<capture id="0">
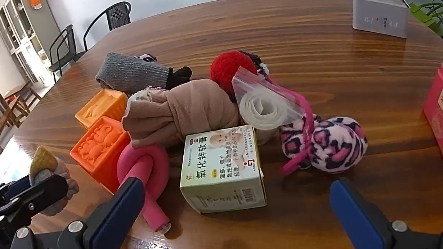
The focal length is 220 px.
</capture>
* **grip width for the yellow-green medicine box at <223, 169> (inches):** 2.0
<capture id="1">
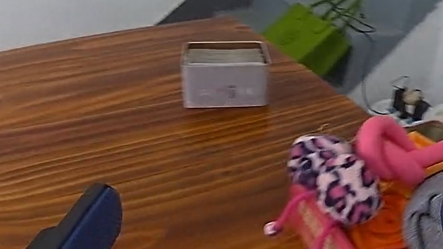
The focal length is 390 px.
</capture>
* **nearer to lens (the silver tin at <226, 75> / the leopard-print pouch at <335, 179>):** leopard-print pouch
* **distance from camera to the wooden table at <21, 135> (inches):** 15.5
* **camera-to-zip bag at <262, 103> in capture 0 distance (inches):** 6.5
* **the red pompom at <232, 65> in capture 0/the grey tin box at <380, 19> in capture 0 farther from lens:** grey tin box
